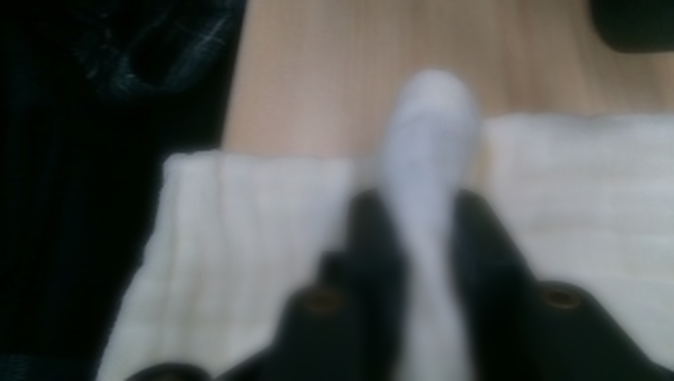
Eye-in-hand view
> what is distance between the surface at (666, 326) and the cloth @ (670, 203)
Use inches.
1.0 in
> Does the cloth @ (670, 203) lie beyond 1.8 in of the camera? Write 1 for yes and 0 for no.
1
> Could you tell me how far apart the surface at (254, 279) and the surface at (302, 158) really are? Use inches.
1.3 in
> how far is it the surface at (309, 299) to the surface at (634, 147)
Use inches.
3.0 in
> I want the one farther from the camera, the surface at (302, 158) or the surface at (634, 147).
the surface at (302, 158)
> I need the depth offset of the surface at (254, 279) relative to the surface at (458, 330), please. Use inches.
0.9 in
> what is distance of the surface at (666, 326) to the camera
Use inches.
3.2 in
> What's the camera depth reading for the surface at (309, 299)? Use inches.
2.7 in
